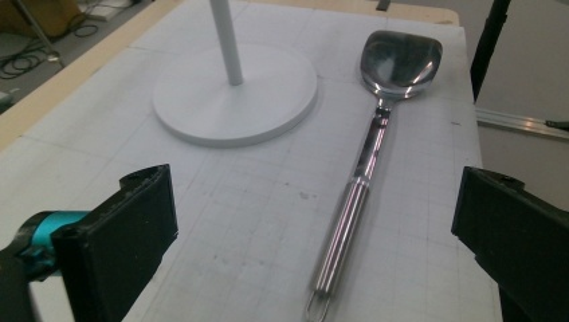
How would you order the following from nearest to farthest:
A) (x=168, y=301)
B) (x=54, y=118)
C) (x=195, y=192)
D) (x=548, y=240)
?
1. (x=548, y=240)
2. (x=168, y=301)
3. (x=195, y=192)
4. (x=54, y=118)

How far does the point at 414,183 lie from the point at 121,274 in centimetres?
27.4

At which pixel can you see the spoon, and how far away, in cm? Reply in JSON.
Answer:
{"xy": [363, 176], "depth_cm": 27.7}

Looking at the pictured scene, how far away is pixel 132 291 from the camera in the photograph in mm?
66

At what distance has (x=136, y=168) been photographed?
305 mm

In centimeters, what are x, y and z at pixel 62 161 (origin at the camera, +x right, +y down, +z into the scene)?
(-24.2, 0.1, 31.4)

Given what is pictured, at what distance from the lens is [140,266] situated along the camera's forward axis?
6.9 cm

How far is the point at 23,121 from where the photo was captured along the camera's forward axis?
14.13 inches

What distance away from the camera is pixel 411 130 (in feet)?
1.077

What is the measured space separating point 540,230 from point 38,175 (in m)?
0.397

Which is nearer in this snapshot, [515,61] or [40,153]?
[40,153]

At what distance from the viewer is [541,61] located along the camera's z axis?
45.53 inches

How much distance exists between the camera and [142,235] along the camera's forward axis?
7.0 centimetres

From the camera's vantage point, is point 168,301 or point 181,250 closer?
point 168,301

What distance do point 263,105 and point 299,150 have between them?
7.5 cm

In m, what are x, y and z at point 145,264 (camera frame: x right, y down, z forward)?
(-0.034, 0.026, 0.071)

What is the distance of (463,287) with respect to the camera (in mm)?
222
